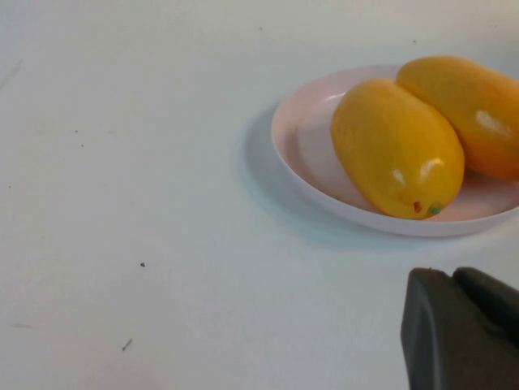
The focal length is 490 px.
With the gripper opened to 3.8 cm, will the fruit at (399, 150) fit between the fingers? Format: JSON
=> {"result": false}
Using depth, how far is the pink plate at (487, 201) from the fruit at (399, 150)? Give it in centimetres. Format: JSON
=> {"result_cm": 7.4}
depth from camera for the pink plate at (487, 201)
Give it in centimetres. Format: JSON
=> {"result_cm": 29.4}
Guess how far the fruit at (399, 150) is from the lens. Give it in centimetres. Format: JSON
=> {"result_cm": 26.2}
